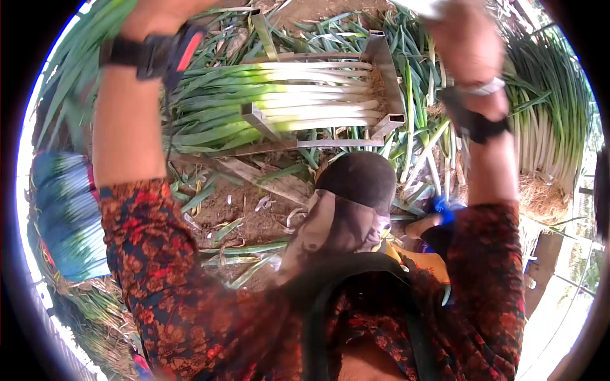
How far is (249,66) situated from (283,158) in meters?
0.38

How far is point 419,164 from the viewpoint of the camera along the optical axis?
723 millimetres

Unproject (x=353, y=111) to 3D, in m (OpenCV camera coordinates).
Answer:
(0.115, -0.238, 0.506)

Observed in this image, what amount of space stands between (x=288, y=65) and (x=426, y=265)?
0.71 metres

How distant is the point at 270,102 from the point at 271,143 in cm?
12.9

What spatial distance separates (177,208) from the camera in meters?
0.18

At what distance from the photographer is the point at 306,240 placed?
0.35m

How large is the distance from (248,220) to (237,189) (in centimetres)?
13.9

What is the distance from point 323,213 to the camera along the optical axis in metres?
0.34

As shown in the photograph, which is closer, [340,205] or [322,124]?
[340,205]

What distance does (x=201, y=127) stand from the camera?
1.670 ft

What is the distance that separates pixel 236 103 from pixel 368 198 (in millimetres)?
474

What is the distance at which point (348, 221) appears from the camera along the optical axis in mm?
320

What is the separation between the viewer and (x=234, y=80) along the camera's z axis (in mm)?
506

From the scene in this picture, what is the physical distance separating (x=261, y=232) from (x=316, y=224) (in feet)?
1.67

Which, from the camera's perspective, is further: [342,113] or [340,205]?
[342,113]

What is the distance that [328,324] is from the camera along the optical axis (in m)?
0.18

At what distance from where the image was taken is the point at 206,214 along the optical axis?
79.1 cm

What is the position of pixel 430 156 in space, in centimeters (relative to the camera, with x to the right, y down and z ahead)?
(49.6, -16.5, 70.3)

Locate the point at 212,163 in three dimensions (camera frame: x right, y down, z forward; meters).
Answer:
(-0.433, -0.138, 0.761)
